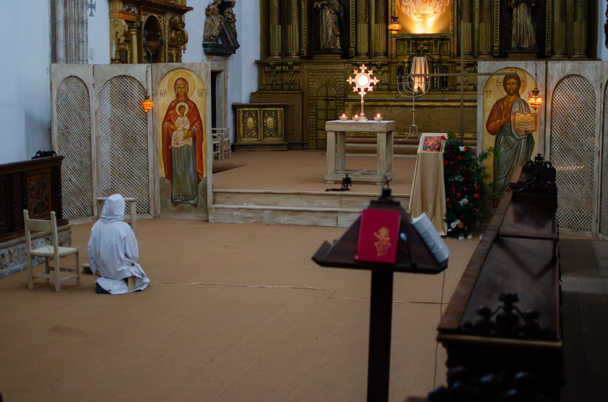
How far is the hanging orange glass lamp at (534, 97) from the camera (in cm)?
860.2
